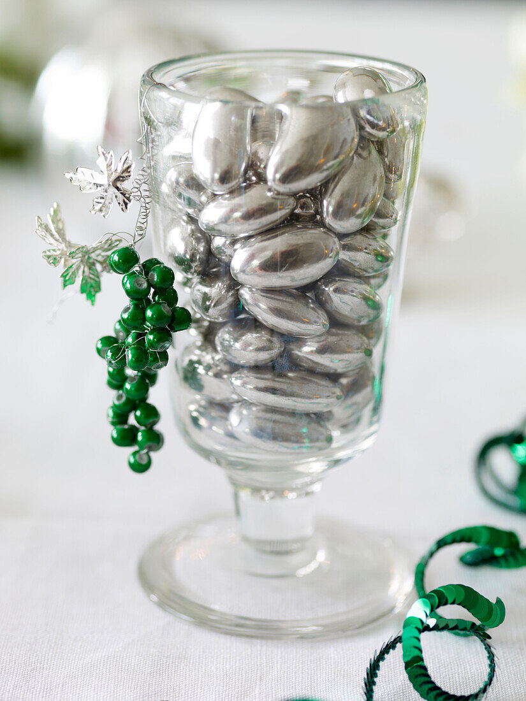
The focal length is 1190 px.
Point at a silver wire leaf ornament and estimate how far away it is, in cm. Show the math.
Position in the image: (76, 254)
Edges: (37, 216), (99, 291)
Span in the image = sqrt((99 - 37)^2 + (291 - 216)^2) = 97 px
Actual span: about 2.3 cm
Depth = focal length * actual span / span in the image = 1190 * 2.3 / 97 = 28.2 cm
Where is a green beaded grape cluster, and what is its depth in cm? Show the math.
Position in the image: (139, 351)
Edges: (132, 469), (149, 259)
Span in the image = sqrt((149 - 132)^2 + (469 - 259)^2) = 211 px
Actual span: about 5.0 cm
Depth = focal length * actual span / span in the image = 1190 * 5.0 / 211 = 28.2 cm
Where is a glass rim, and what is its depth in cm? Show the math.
Position in the image: (279, 53)
Edges: (145, 72), (422, 74)
Span in the image = sqrt((422 - 145)^2 + (74 - 72)^2) = 277 px
Actual span: about 7.0 cm
Depth = focal length * actual span / span in the image = 1190 * 7.0 / 277 = 30.1 cm
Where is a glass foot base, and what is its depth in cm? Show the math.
Position in the image: (275, 580)
Edges: (139, 576), (410, 587)
Span in the image = sqrt((410 - 139)^2 + (587 - 576)^2) = 271 px
Actual span: about 7.4 cm
Depth = focal length * actual span / span in the image = 1190 * 7.4 / 271 = 32.5 cm
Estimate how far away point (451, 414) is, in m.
0.413
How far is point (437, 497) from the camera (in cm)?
36.4
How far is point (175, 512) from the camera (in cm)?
35.7
